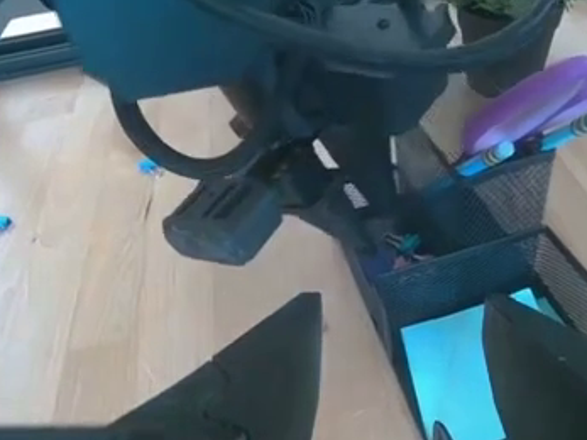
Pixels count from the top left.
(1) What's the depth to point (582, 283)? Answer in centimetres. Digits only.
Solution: 26.5
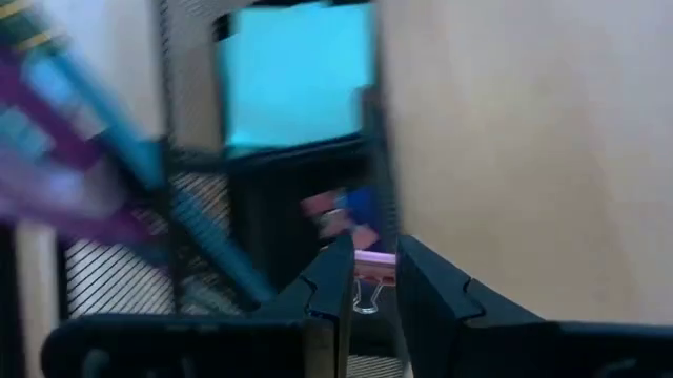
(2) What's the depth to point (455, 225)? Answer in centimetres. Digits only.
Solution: 16.9
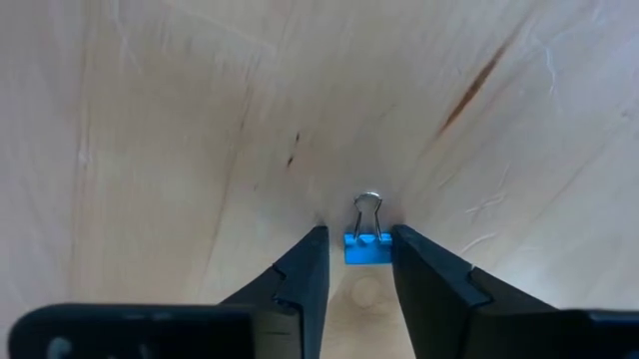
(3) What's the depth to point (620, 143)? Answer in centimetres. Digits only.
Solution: 9.3
